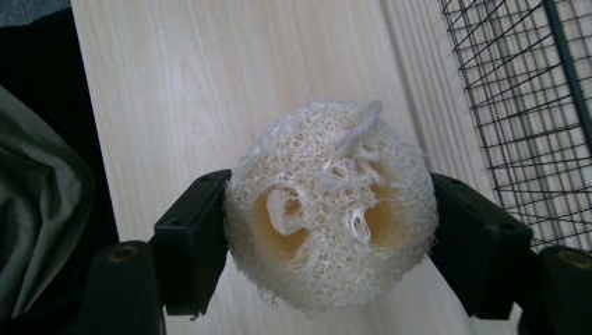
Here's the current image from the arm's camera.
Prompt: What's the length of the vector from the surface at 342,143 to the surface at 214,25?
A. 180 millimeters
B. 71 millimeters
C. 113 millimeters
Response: A.

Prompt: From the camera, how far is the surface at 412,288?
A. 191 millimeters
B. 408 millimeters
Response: A.

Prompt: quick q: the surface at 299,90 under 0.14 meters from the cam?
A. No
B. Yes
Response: A.

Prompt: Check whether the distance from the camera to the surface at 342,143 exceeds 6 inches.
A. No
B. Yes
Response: A.

